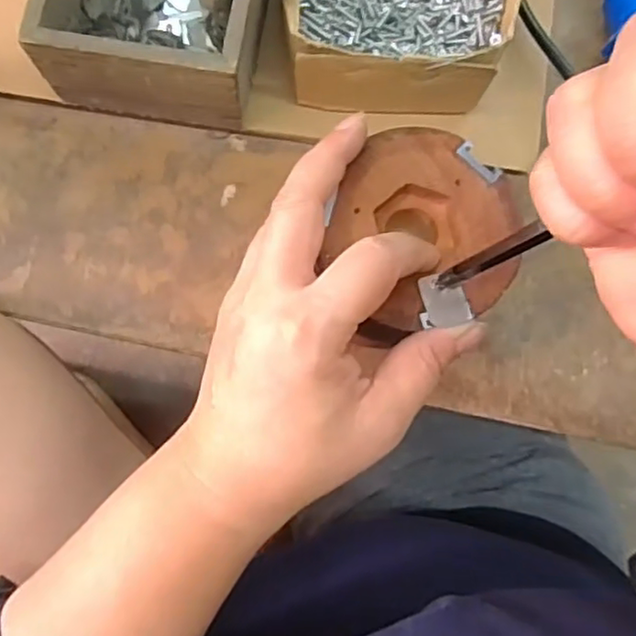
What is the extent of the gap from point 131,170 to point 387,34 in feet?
0.500

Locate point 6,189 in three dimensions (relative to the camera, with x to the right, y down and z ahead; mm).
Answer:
(-172, -73, 323)

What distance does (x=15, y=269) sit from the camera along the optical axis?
0.319m

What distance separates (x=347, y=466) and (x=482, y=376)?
0.141 meters

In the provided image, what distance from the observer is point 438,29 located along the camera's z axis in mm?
305

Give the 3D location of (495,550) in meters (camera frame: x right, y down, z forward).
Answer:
(0.084, 0.110, 0.332)

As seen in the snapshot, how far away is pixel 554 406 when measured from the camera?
33.5cm

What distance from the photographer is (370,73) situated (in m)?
0.289

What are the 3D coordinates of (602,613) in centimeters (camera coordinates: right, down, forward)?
(8.8, 9.1, 22.1)

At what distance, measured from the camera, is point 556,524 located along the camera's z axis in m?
0.404

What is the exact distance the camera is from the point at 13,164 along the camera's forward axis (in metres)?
0.324

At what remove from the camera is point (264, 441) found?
0.691 feet

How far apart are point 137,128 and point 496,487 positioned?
0.981 ft

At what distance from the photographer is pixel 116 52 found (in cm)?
26.0

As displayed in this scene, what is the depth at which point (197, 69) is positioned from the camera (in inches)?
10.43

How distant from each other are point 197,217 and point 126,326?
2.73 inches
